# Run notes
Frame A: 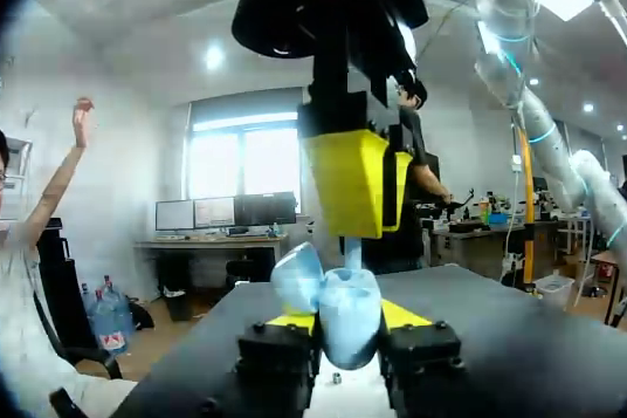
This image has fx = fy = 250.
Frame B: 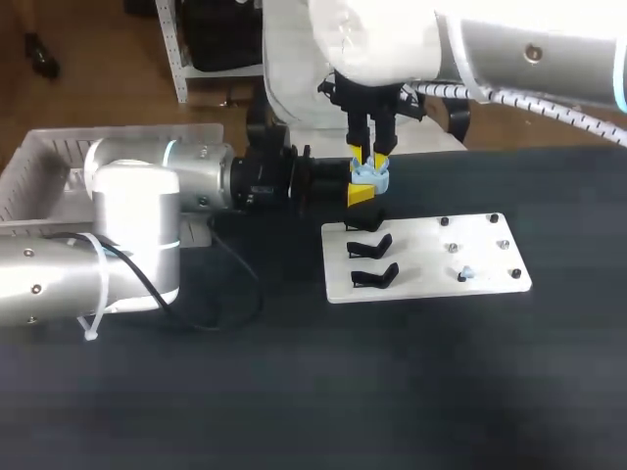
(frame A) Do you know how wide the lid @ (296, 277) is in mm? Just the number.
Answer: 22
